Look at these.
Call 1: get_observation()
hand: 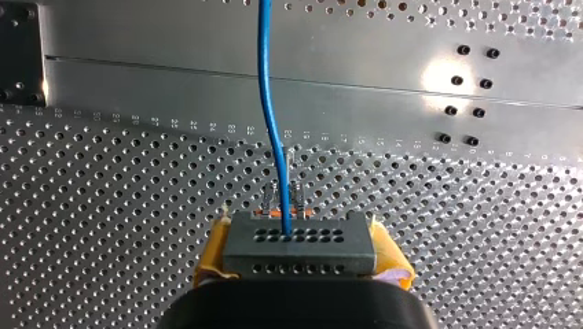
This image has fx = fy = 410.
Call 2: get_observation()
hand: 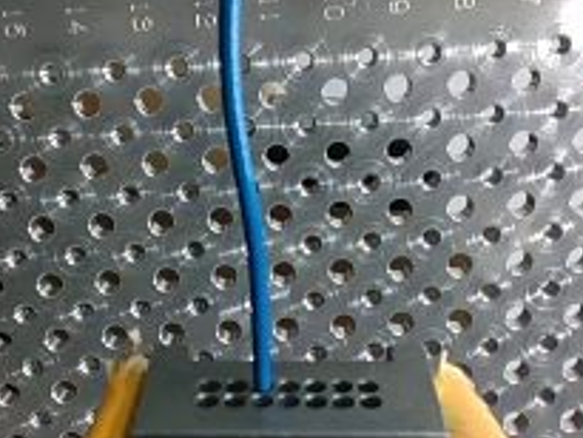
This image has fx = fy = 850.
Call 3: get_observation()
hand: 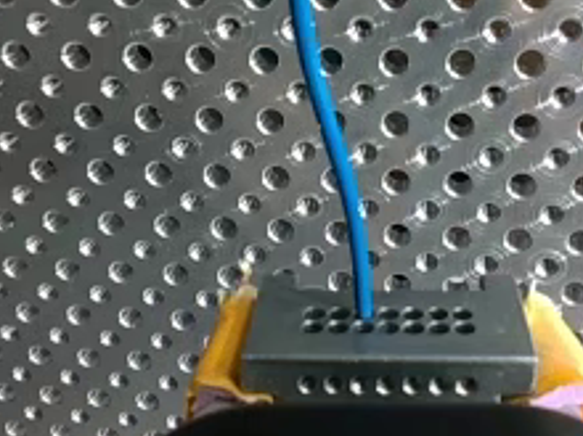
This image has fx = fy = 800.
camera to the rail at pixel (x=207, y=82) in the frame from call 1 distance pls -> About 422 millimetres.
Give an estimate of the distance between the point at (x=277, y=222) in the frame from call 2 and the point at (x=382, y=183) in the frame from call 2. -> About 38 millimetres.
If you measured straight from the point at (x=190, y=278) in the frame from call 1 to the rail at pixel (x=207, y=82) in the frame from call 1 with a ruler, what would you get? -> About 233 millimetres.
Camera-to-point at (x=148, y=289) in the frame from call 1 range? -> About 495 millimetres.
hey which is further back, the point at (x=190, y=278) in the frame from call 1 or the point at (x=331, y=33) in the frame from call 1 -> The point at (x=190, y=278) in the frame from call 1.
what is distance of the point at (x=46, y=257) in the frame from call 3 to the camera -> About 300 millimetres.
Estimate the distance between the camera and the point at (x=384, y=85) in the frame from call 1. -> About 426 millimetres.
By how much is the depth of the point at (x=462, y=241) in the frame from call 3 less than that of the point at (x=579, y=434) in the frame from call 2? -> 41 millimetres.
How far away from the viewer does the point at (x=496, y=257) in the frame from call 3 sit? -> About 262 millimetres.
